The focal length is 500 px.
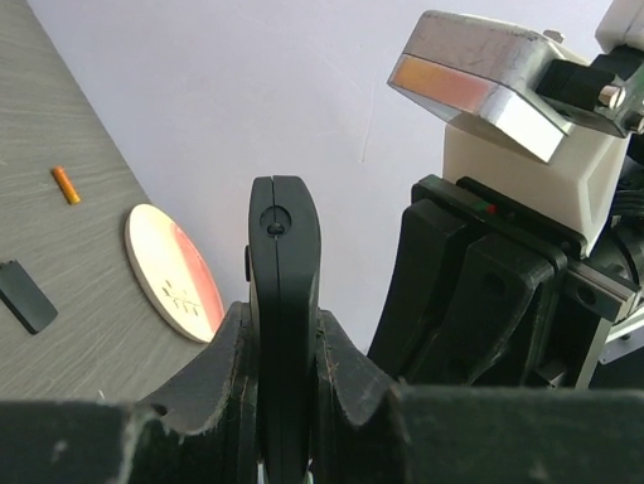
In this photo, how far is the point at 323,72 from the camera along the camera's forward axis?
743 mm

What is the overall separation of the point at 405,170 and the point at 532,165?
2.095 ft

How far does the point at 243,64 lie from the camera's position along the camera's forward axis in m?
0.74

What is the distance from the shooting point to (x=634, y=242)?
0.607 ft

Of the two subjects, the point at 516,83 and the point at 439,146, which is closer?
the point at 516,83

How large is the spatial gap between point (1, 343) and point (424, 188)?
1.052 feet

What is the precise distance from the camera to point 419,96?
0.448ft

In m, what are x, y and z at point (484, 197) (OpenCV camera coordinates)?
(0.055, -0.015, 0.170)

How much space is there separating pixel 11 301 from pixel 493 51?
376 millimetres

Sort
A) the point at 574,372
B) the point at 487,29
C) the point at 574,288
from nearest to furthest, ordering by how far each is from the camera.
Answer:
the point at 487,29 < the point at 574,288 < the point at 574,372

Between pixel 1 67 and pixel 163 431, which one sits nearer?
pixel 163 431

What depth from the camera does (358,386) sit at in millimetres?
85

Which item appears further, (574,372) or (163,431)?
(574,372)

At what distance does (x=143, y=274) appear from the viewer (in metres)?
0.57

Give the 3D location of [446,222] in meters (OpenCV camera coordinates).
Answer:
(0.040, -0.006, 0.163)

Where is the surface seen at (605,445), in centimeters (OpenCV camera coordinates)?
(1.9, 1.4, 3.3)

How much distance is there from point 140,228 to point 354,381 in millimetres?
589

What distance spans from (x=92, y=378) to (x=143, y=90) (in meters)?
0.49

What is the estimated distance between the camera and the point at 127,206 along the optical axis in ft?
2.13

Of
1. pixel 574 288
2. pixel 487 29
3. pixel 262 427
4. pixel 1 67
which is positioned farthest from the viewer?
pixel 1 67

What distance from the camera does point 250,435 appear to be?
7.9 cm

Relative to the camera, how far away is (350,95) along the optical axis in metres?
0.75

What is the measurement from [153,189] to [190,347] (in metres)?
0.28
